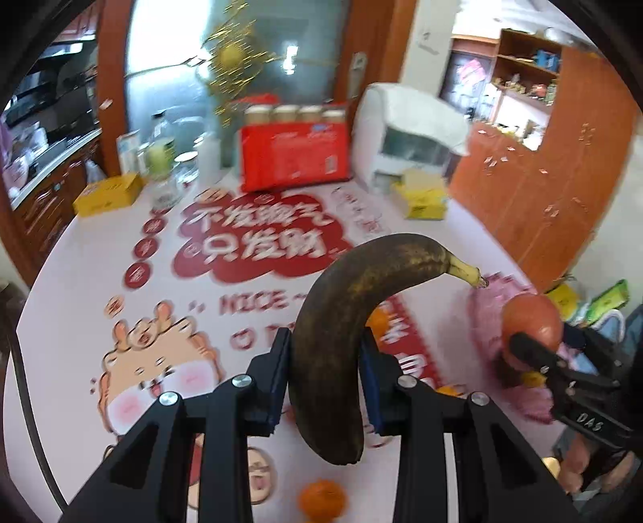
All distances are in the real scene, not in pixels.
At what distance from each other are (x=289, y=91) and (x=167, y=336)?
2.144 ft

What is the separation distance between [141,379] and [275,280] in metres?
0.237

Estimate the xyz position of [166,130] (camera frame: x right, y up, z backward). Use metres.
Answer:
(-0.374, 0.346, -0.444)

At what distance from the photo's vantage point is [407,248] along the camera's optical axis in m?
0.117

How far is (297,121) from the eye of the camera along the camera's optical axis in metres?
0.488

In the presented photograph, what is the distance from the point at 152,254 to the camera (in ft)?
1.168

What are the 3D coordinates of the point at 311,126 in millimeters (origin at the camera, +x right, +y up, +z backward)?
(-19, 336, -499)

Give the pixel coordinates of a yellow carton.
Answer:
(109, 193)

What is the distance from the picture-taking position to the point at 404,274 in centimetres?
11.2

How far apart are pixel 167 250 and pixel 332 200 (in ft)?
1.222

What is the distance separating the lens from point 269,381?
7.9cm

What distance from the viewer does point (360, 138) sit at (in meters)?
0.581

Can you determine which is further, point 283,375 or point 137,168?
point 137,168

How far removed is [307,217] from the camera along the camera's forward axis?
493mm

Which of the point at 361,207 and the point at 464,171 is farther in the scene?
the point at 464,171

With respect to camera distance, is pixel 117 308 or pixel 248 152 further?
pixel 248 152

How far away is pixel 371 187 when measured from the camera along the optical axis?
61.1 cm

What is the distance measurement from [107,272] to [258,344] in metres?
0.304
